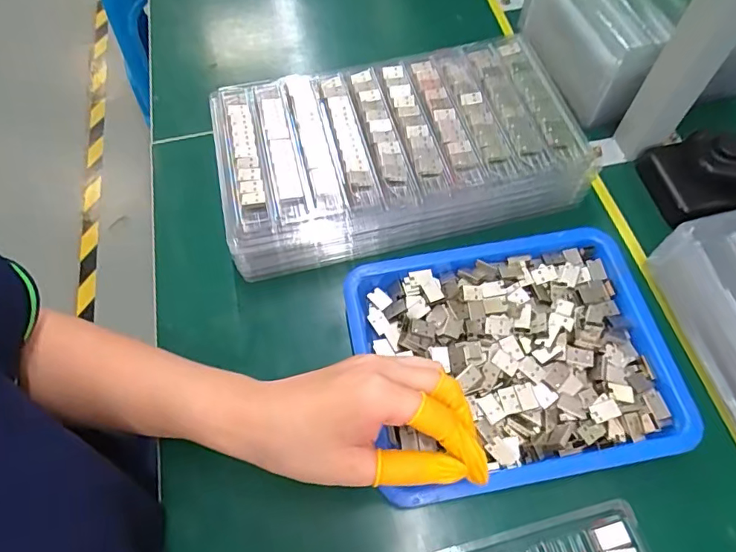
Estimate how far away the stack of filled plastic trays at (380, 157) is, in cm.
42.8
